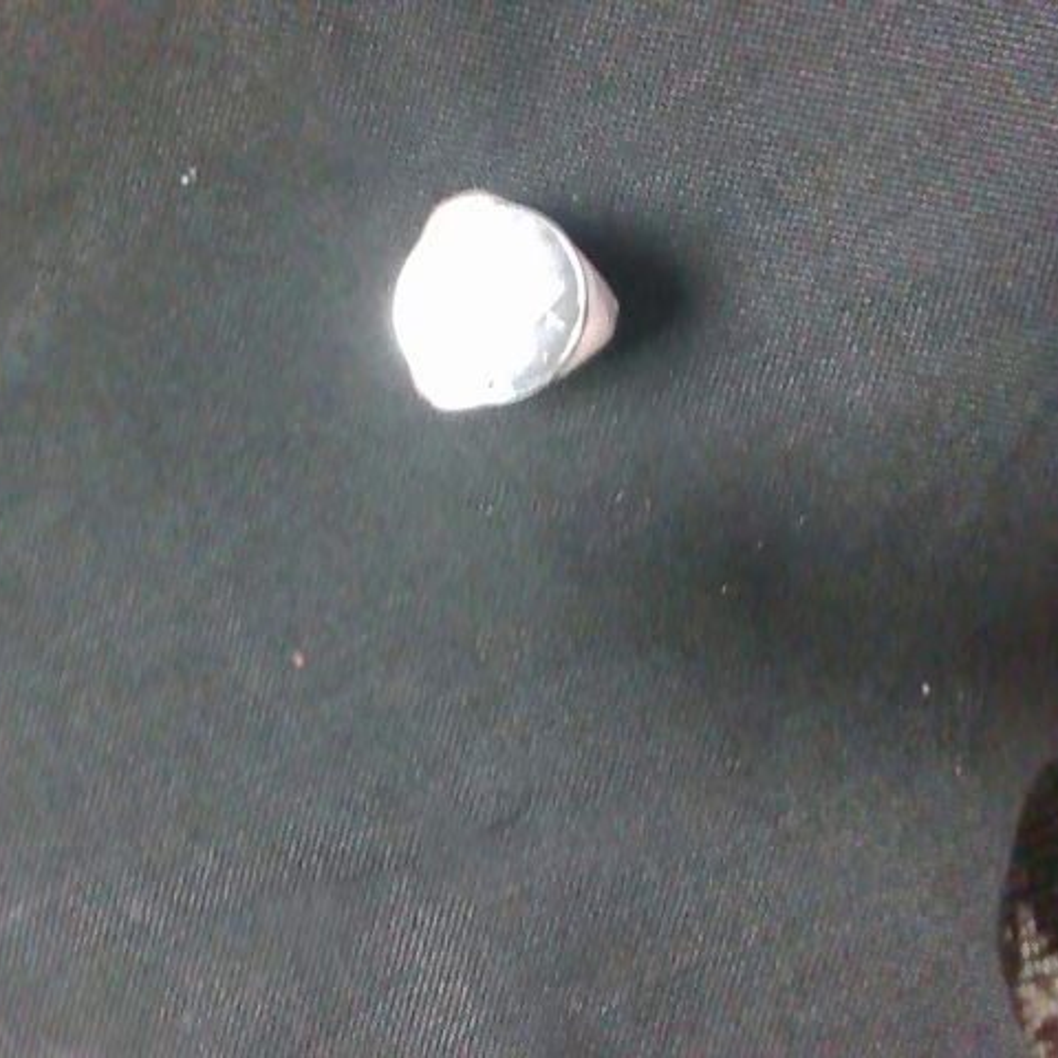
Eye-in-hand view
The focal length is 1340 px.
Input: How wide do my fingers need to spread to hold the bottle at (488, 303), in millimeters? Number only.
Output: 37
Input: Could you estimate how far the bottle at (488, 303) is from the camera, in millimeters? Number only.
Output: 229
